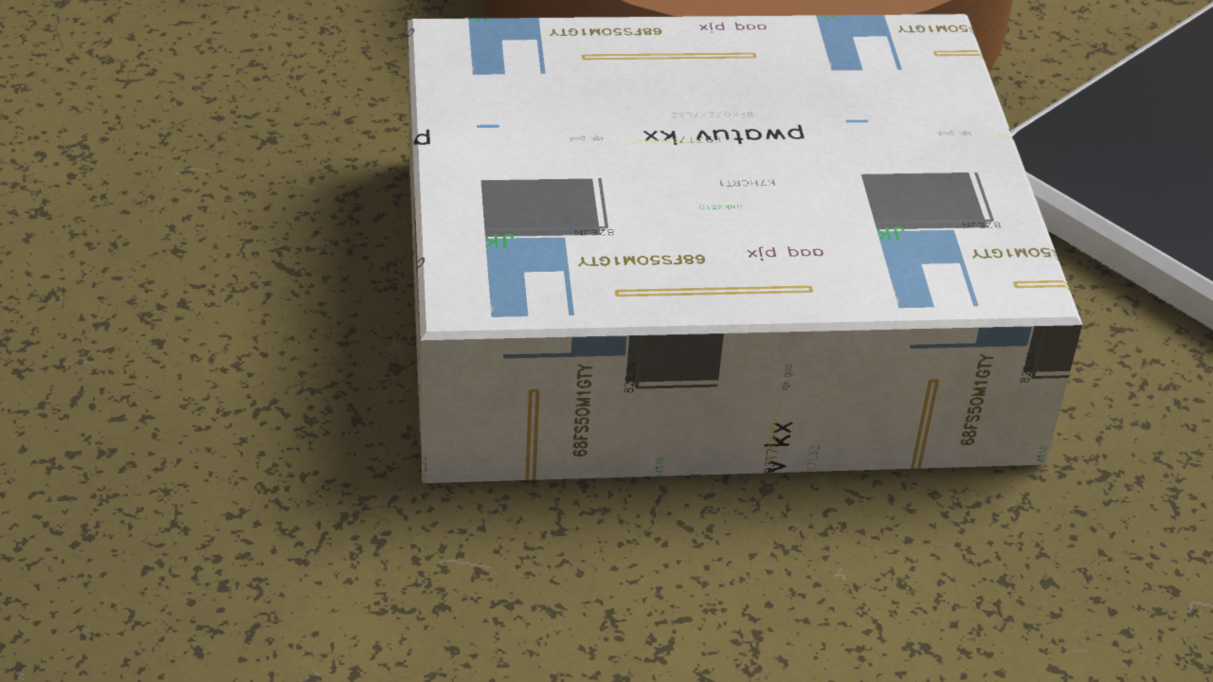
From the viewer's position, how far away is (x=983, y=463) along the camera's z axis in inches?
12.30

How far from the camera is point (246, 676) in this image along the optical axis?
279 millimetres

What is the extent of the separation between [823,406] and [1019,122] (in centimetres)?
9.7

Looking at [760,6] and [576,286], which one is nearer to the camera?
[576,286]

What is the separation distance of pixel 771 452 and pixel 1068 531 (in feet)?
0.140

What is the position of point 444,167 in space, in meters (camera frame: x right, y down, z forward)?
(-0.023, -0.025, 0.313)

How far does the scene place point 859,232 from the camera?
307 millimetres

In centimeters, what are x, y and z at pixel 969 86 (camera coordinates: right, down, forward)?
(5.5, -3.9, 33.4)

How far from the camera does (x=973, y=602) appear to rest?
29.5 cm

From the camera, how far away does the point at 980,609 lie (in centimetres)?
29.4

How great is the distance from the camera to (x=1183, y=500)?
31.1 centimetres

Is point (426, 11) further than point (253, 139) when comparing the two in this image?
Yes

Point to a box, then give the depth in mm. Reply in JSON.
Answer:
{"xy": [724, 250], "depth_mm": 302}

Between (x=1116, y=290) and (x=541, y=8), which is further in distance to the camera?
(x=541, y=8)

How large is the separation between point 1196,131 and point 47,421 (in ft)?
0.624

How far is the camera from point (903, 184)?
31.5 cm

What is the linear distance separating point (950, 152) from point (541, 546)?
8.4cm

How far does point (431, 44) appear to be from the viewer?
0.335m
